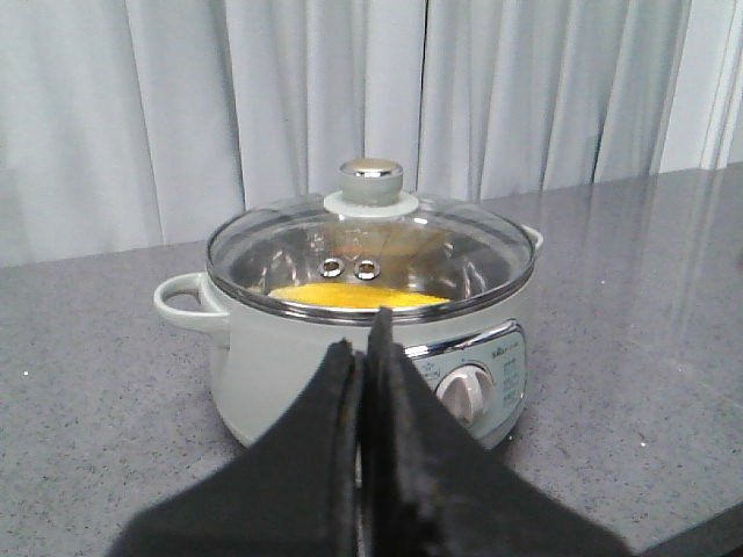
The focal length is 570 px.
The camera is 29 cm above the work surface.
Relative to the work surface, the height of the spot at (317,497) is 24 cm.
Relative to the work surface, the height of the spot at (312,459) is 24 cm.
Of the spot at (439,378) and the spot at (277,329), the spot at (439,378) is lower.
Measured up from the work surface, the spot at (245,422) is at 5 cm.
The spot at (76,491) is 0 cm above the work surface.
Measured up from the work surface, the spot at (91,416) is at 0 cm.
